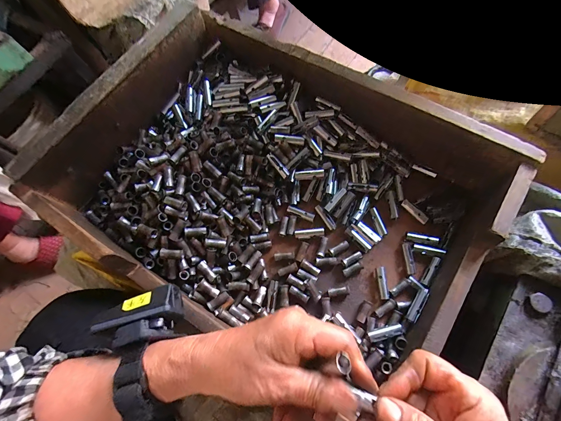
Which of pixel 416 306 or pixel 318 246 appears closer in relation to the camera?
pixel 416 306

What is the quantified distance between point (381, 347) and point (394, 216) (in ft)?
0.506

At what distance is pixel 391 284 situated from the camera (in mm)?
323

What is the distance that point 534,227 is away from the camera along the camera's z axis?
300mm

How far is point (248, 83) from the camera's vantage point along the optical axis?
38.2cm

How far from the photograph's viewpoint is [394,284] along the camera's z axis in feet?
1.058

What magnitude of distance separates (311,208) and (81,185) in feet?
0.954

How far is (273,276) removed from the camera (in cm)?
34.0

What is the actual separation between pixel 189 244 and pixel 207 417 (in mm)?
189

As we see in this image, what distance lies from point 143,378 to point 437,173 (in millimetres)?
382

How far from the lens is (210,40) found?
41.3cm

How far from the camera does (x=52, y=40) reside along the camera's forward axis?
65.0 cm

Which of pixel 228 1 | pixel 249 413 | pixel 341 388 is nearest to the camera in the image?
pixel 341 388

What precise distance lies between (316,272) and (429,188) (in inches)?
7.50

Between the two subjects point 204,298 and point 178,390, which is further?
point 204,298

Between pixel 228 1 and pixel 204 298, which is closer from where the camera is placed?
pixel 204 298

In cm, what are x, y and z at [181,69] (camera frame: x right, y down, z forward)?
(-13.6, -19.3, 38.9)

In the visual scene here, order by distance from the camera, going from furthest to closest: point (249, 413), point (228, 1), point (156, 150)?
point (228, 1)
point (156, 150)
point (249, 413)

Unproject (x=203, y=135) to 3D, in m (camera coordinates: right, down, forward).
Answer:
(-0.095, -0.092, 0.347)

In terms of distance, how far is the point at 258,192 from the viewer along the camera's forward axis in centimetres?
36.3

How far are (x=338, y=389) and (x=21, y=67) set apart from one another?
0.851m

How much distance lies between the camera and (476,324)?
0.320 m

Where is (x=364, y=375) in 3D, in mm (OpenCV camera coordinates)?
(58, 115, 190)
